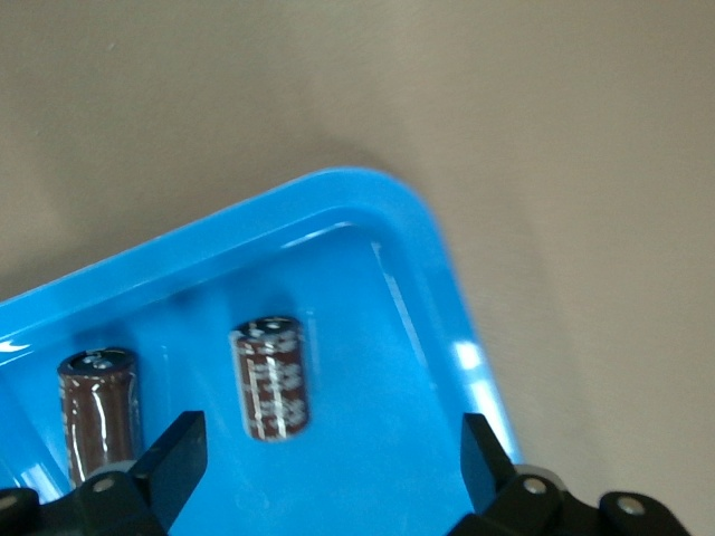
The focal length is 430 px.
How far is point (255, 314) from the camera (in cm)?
19.4
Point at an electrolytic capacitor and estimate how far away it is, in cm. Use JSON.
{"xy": [269, 379], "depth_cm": 17.3}
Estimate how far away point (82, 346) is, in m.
0.199
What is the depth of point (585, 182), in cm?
18.4
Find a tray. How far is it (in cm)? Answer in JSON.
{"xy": [369, 197], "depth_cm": 15.3}
